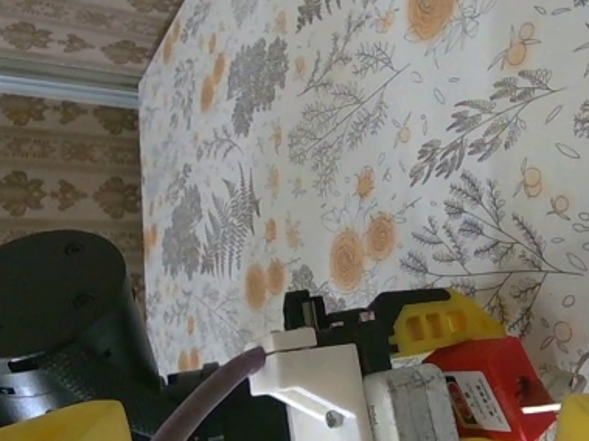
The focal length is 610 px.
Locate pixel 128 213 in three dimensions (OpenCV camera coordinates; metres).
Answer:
(-0.254, -0.011, 0.951)

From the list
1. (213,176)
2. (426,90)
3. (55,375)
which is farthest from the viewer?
(213,176)

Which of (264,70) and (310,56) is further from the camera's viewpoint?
(264,70)

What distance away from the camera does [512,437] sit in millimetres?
239

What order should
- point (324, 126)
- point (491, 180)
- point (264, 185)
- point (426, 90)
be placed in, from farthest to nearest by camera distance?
point (264, 185), point (324, 126), point (426, 90), point (491, 180)

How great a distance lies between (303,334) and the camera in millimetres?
182

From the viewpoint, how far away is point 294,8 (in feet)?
1.587

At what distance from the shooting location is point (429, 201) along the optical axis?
0.333 meters

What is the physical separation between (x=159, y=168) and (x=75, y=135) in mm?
219

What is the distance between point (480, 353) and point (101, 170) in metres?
0.816

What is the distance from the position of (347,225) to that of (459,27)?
5.92 inches

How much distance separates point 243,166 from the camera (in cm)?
56.4

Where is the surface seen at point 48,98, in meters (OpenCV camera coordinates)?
(-0.377, -0.188, 0.950)

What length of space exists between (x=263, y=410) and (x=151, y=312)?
0.608 meters

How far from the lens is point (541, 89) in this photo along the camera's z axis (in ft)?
0.874

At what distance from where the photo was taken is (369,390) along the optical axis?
18.2cm

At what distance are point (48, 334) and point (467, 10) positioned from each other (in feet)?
0.824

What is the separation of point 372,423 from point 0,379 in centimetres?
11.0

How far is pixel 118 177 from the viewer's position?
3.170 ft

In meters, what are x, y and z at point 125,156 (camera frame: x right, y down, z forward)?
(-0.268, -0.103, 0.980)

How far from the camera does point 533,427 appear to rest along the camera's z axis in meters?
0.235

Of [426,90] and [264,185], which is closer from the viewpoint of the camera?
[426,90]

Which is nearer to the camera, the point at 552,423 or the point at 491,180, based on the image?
the point at 552,423
